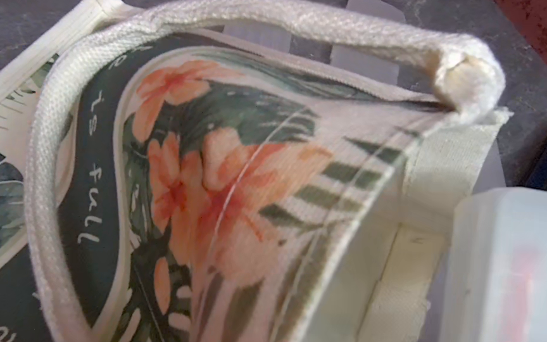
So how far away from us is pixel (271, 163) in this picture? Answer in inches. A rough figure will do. Around 4 in.
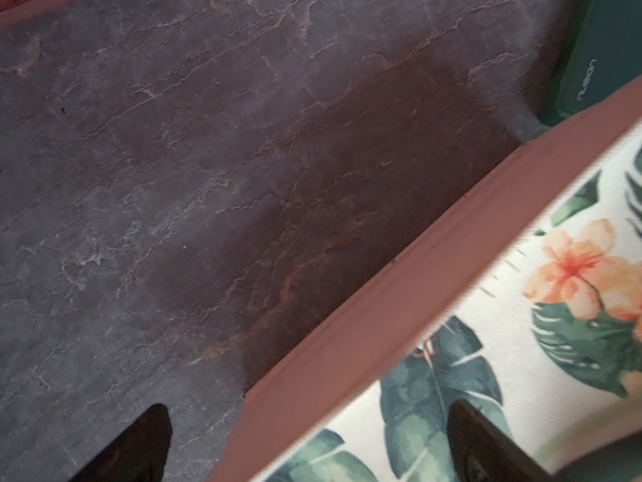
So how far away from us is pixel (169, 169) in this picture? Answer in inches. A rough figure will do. Around 10 in.
